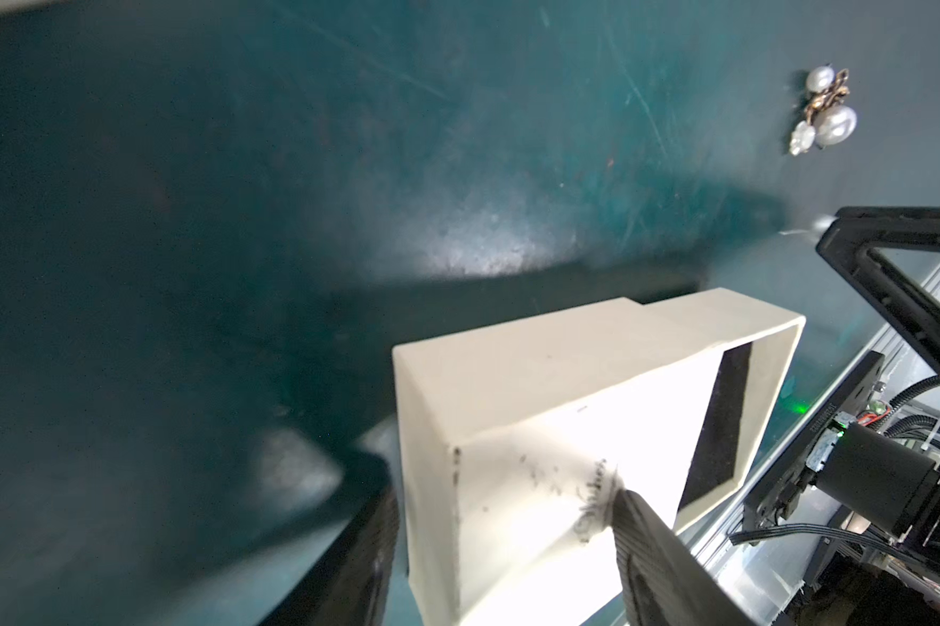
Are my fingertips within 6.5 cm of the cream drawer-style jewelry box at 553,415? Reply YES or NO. YES.
